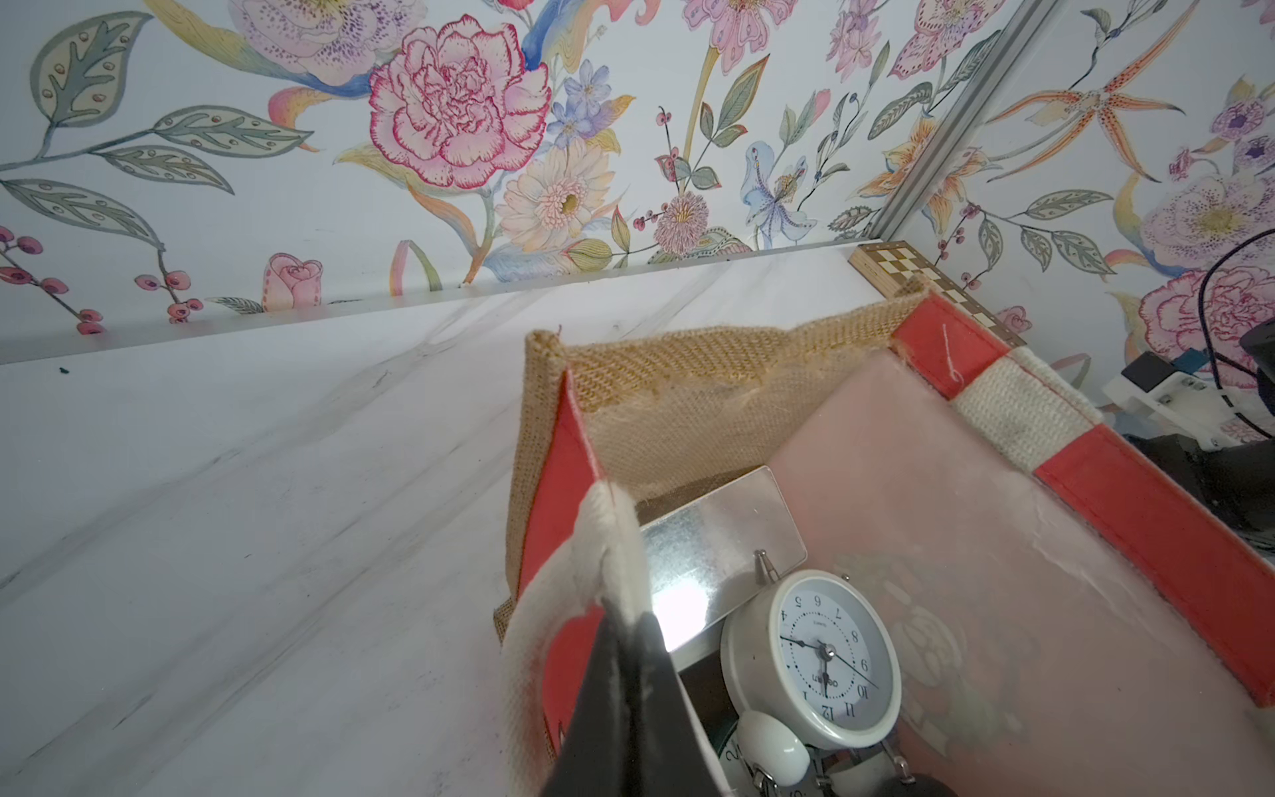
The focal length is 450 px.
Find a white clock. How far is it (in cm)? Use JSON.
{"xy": [807, 649], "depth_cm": 22.2}
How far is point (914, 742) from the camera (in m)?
0.234
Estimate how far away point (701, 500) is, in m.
0.262
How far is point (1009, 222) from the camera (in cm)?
69.9
